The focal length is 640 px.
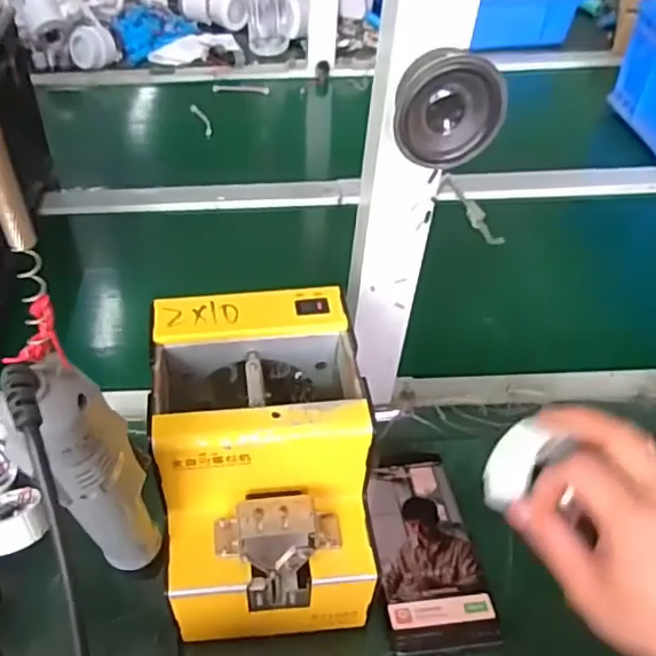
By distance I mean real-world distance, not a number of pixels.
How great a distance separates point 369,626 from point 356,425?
6.02 inches

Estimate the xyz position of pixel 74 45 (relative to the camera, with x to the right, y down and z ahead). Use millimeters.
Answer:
(-386, -408, 1037)

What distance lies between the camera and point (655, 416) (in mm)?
544

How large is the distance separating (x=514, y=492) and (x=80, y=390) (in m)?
0.256

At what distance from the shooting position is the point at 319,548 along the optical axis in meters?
0.358

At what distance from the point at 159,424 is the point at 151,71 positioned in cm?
85.7

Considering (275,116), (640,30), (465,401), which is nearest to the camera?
(465,401)

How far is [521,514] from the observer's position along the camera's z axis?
14.22 inches

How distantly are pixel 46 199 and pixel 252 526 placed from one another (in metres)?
0.577

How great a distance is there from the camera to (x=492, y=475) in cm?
38.2

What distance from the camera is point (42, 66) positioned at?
1050mm

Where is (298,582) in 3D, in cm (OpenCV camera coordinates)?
(-1.7, 15.0, 35.4)

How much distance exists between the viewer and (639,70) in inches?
36.92

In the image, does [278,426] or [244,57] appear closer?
[278,426]

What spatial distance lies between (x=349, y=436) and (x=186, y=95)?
86.3 cm

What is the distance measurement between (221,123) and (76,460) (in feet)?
3.111

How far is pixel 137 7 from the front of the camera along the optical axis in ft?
3.823

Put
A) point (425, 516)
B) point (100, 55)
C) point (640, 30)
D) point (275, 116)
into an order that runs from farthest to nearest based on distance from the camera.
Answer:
point (275, 116) → point (100, 55) → point (640, 30) → point (425, 516)

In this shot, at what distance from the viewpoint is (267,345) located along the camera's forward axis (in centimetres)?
41.9

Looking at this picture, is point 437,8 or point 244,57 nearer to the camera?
point 437,8

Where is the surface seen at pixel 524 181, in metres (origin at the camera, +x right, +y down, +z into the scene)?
(0.239, -0.167, 0.890)

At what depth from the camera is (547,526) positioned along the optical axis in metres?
0.349

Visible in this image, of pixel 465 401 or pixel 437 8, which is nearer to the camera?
pixel 437 8
